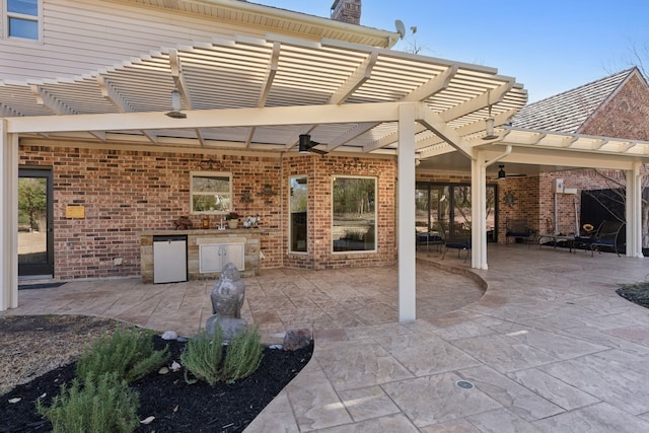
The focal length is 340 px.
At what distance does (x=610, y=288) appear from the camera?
5207mm

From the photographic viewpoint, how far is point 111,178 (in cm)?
659

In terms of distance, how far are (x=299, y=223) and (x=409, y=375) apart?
17.8 ft

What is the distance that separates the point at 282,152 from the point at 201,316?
14.4ft

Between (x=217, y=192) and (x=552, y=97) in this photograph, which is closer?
(x=217, y=192)

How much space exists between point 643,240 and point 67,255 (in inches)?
593

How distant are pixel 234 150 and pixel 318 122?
374 cm

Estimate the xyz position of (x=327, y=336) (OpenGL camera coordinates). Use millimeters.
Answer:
(25, -1161, -3252)

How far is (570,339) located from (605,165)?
7.30m

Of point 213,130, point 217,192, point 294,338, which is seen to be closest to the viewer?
point 294,338

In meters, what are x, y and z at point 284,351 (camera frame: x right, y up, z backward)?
(-0.36, -1.22, -3.04)

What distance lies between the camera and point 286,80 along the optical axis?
3.48 metres

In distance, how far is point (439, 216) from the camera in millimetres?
10789

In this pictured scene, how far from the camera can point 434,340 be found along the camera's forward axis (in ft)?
10.6

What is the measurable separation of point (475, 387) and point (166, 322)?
3.30 metres

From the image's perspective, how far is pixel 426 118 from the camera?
4.00 meters

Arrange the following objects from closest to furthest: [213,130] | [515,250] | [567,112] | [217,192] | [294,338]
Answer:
1. [294,338]
2. [213,130]
3. [217,192]
4. [515,250]
5. [567,112]

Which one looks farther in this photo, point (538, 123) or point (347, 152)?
point (538, 123)

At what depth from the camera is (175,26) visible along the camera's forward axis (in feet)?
21.0

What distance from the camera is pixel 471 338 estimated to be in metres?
3.26

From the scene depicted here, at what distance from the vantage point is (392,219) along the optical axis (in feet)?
26.6

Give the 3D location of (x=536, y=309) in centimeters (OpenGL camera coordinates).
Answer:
(263, -115, -414)

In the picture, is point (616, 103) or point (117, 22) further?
point (616, 103)
